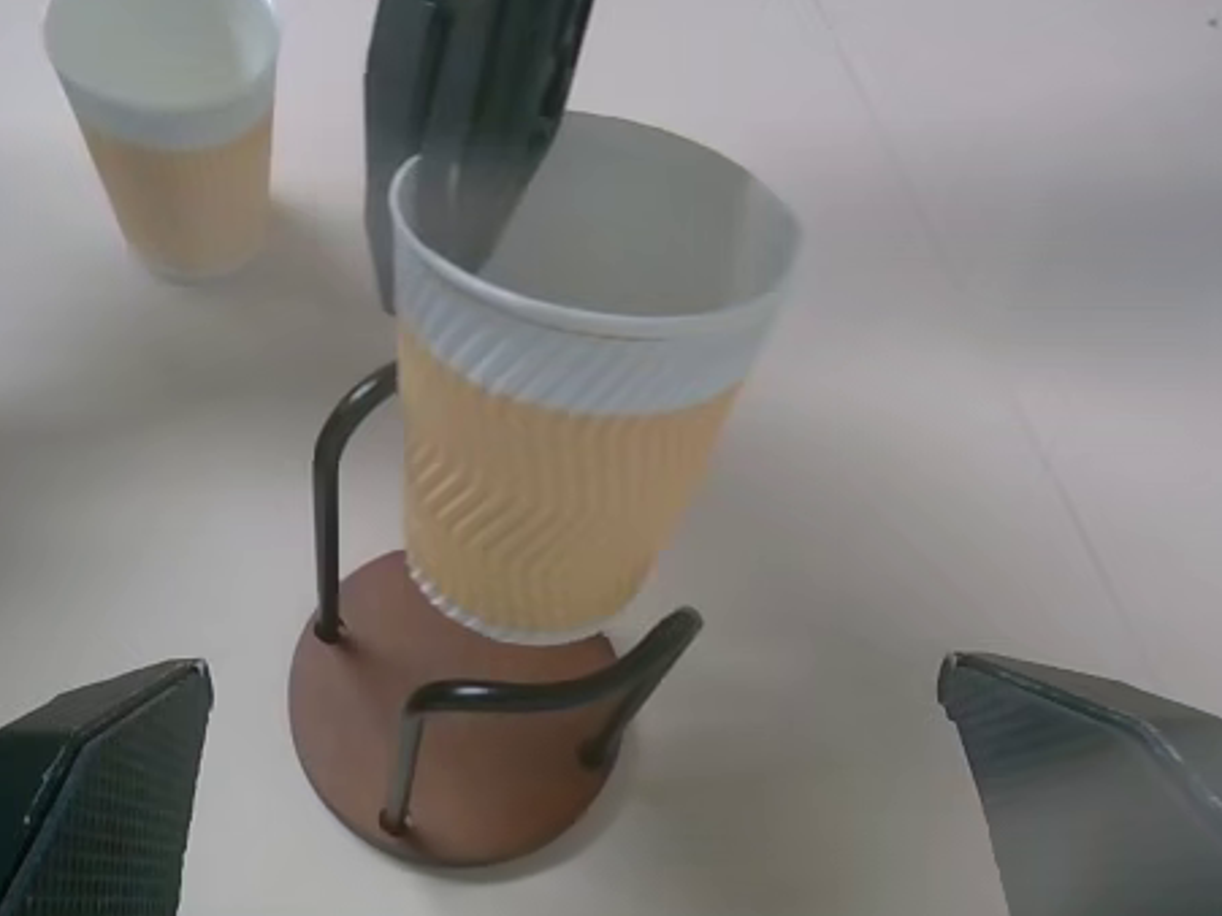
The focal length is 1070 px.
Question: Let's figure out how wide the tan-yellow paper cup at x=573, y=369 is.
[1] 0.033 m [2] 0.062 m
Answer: [2] 0.062 m

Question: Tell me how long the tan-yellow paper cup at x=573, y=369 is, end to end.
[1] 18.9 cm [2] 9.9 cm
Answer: [2] 9.9 cm

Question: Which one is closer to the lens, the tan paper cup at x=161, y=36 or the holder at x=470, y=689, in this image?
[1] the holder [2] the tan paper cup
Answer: [1] the holder

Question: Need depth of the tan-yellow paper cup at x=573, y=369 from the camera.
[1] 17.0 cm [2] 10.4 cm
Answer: [1] 17.0 cm

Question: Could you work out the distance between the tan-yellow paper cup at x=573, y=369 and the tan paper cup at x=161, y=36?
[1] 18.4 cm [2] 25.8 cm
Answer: [2] 25.8 cm

